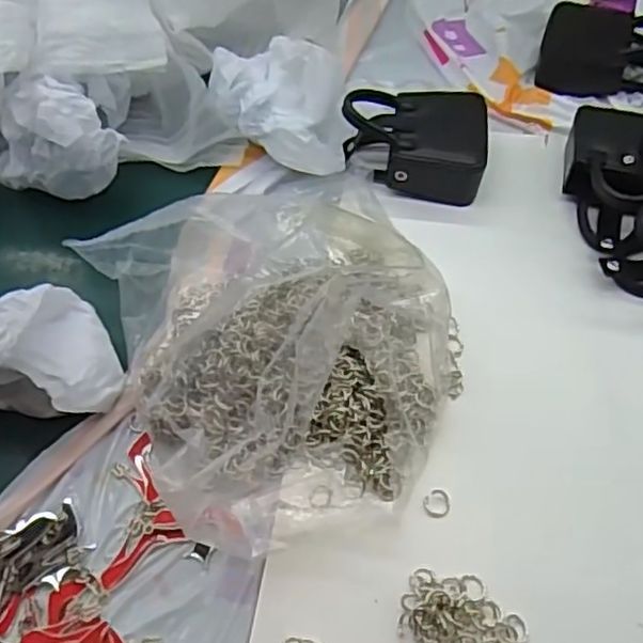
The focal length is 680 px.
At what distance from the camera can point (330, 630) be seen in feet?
1.040

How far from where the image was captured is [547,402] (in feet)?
1.252

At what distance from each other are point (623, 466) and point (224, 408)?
0.209 meters

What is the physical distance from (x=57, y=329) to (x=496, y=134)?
13.08 inches

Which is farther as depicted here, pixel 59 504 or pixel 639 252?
pixel 639 252

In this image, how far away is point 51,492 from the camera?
1.176ft

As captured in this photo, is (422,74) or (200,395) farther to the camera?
(422,74)

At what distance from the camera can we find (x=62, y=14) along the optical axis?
43.1 centimetres

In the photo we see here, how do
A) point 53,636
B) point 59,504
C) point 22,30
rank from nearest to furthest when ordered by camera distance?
point 53,636, point 59,504, point 22,30

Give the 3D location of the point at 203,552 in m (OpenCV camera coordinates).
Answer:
(-0.059, 0.115, 0.340)

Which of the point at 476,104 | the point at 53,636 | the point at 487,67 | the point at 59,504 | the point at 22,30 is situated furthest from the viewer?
the point at 487,67

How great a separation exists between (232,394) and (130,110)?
0.277 m

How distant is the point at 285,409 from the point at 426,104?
24.0 centimetres

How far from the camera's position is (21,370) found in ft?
1.154

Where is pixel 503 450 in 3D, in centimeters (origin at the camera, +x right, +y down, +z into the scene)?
(9.7, 6.9, 36.4)

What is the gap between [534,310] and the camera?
419mm

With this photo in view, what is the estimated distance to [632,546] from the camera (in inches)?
13.00

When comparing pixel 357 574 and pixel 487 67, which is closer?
pixel 357 574

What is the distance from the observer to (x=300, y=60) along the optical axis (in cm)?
46.1

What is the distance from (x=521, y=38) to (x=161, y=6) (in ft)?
0.934

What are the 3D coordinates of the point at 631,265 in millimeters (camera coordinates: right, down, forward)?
(190, -34, 419)

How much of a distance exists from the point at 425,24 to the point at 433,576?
448 mm

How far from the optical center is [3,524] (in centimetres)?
34.7
